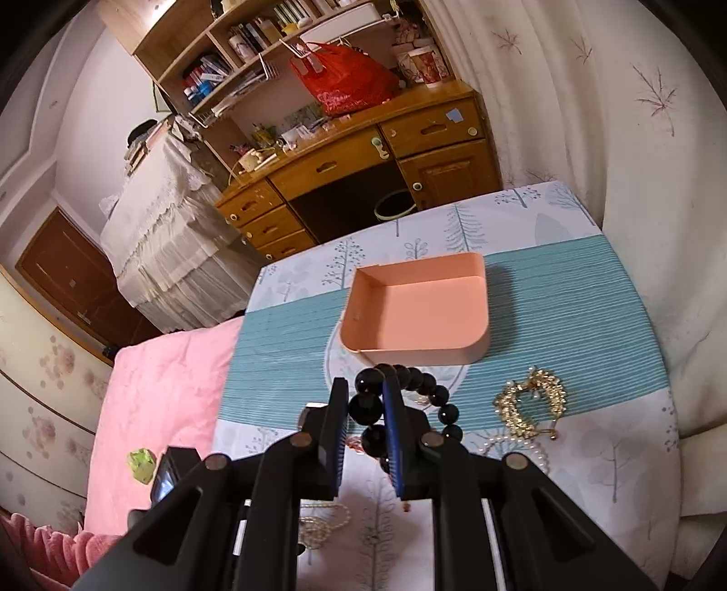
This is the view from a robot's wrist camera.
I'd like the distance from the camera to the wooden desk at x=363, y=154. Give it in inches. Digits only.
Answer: 34.4
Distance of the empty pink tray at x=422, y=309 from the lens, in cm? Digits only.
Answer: 35.8
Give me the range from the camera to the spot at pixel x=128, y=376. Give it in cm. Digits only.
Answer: 110.1
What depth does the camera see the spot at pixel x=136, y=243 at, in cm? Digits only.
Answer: 134.4
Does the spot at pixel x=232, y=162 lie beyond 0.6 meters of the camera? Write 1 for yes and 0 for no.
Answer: 1
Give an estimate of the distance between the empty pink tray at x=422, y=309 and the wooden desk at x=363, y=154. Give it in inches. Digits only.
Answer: 30.1
